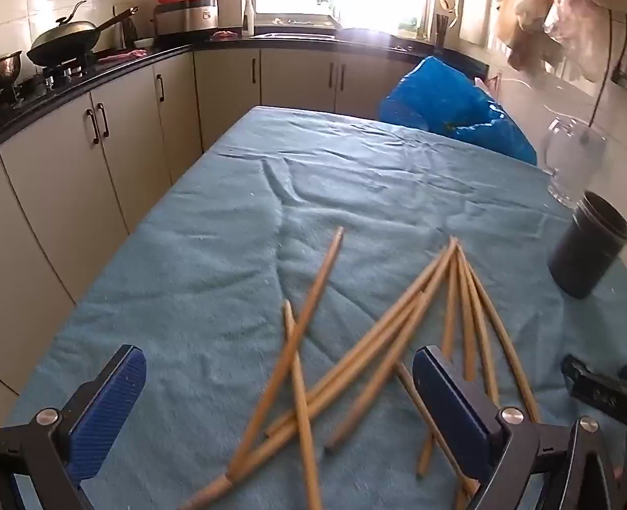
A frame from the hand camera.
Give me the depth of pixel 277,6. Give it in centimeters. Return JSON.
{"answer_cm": 158.7}

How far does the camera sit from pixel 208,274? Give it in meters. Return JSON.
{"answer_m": 0.249}

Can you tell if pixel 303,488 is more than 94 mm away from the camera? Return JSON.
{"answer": true}

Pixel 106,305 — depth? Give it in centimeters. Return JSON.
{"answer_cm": 21.0}

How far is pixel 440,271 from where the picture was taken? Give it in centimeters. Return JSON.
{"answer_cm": 27.0}

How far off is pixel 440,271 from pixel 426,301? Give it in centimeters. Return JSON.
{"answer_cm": 4.1}

